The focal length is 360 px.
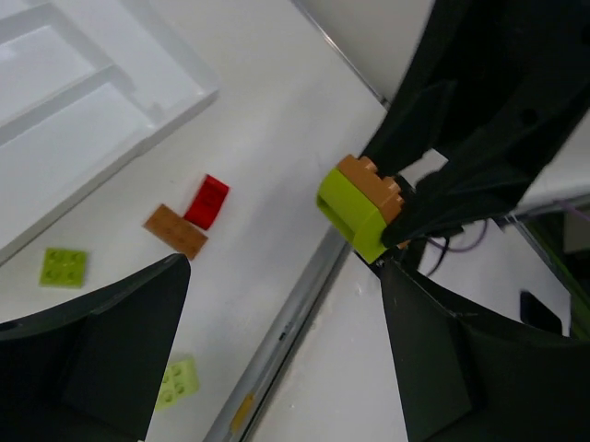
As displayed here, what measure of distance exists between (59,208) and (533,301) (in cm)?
87.2

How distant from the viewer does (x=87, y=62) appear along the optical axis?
39.2 cm

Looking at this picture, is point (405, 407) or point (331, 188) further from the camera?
point (331, 188)

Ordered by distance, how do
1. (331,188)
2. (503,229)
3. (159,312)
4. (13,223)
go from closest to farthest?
(159,312) → (331,188) → (13,223) → (503,229)

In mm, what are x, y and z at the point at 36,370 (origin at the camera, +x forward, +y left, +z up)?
(65, 47, -26)

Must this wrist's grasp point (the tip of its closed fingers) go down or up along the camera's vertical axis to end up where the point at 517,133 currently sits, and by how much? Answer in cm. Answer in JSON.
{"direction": "up", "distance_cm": 5.4}

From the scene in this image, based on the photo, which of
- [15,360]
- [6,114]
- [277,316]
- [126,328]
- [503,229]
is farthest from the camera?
[503,229]

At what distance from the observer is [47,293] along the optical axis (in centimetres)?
31.5

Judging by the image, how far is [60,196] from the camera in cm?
34.0

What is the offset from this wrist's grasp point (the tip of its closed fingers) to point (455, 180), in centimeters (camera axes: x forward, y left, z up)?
(1.4, -7.9, 3.7)

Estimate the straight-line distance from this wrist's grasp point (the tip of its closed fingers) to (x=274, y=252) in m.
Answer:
0.310

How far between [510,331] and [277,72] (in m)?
0.555

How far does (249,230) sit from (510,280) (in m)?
0.607

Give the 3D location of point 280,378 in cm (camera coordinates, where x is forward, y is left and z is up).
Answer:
(40.7, 1.6, -17.4)

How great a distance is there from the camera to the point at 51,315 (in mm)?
84

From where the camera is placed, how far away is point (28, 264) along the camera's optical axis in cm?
31.3

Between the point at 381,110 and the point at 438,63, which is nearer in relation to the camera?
the point at 438,63

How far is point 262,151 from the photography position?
496 millimetres

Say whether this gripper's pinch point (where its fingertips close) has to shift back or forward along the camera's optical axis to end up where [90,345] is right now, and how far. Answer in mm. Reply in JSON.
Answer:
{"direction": "back", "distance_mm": 68}

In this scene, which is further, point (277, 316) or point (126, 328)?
point (277, 316)

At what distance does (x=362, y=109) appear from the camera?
65.2cm

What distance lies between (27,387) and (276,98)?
52.6cm

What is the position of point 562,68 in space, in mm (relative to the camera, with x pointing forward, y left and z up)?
(139, -104, 60)

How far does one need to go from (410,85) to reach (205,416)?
1.135 feet

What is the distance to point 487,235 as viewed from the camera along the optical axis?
75.5 cm

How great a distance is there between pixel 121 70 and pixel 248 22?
259 mm

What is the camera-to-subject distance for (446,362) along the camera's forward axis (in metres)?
0.082
